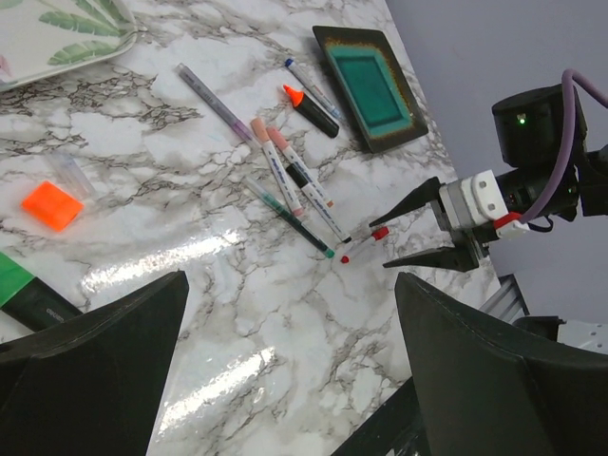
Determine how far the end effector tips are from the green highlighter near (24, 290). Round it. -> ~8 in
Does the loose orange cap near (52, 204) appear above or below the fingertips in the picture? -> above
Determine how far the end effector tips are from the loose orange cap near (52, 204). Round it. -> ~9 in
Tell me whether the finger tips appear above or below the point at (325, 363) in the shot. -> above
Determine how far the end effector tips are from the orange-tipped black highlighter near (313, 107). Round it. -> ~16 in
